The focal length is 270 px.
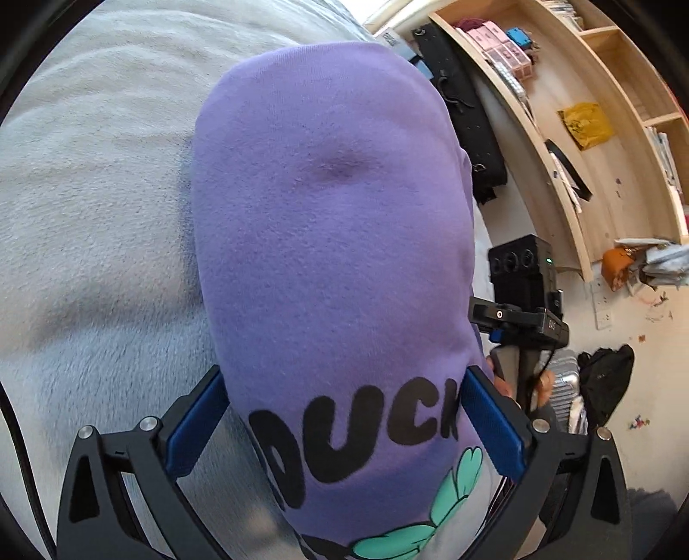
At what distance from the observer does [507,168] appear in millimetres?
863

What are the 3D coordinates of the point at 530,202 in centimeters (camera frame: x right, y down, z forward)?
(76.3, -36.7, 84.0)

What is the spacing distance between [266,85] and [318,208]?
6.3 centimetres

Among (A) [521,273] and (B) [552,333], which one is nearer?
(B) [552,333]

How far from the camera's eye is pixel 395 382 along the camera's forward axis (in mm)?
75

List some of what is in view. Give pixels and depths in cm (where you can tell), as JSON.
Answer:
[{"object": "hoodie", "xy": [327, 241], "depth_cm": 7.5}, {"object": "grey bed", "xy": [85, 257]}]

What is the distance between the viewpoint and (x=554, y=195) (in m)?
0.68

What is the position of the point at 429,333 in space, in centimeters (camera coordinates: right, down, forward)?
(2.8, 1.3, 8.1)

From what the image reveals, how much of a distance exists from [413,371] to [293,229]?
0.06 m

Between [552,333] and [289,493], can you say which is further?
[552,333]

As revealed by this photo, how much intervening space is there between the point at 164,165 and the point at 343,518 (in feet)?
0.56

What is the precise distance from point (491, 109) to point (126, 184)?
120.5cm

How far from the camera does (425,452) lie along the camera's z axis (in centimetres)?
7.6

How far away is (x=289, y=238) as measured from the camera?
0.249ft

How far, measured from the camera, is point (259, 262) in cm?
7.5

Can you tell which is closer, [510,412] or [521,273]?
[510,412]

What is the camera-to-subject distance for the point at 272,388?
0.07 m

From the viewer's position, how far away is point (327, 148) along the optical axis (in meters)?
0.08
